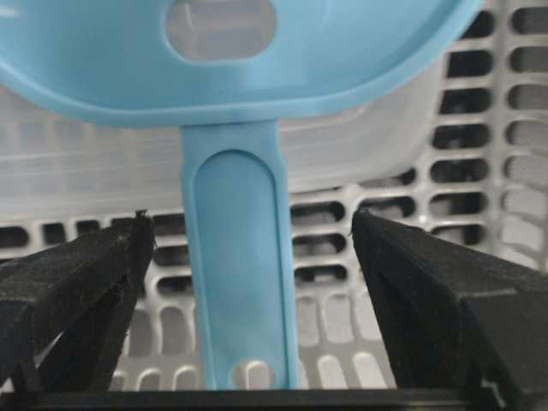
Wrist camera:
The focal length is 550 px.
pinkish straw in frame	No
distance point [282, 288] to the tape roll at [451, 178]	Tape roll not visible
farthest of point [350, 176] and point [381, 377]	Point [381, 377]
point [539, 247] camera depth	21.4 centimeters
